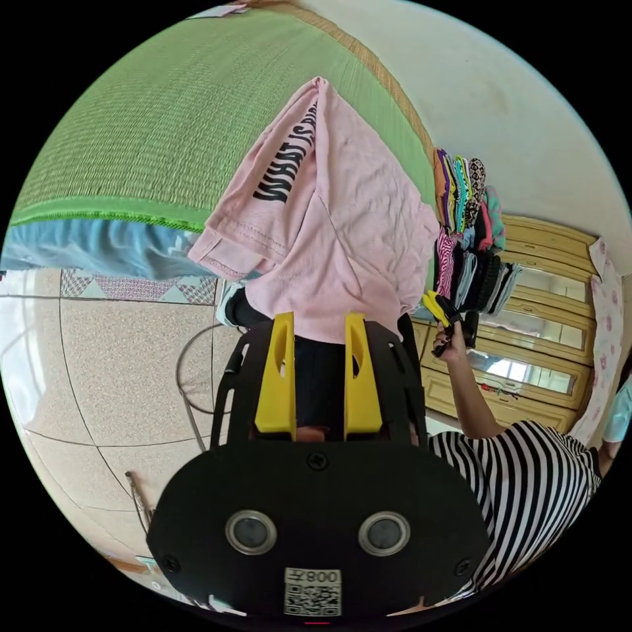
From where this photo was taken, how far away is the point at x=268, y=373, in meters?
0.080 meters or so.

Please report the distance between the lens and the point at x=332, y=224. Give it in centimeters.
Its depth is about 21.2 centimeters.

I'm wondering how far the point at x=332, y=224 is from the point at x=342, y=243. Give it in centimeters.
Just about 2.9 centimeters.

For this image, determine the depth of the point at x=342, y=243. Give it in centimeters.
The camera is 23.0 centimeters from the point at x=342, y=243.

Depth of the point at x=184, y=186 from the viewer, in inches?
The point at x=184, y=186 sits about 4.1 inches away.

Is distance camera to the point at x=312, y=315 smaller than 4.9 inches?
No.

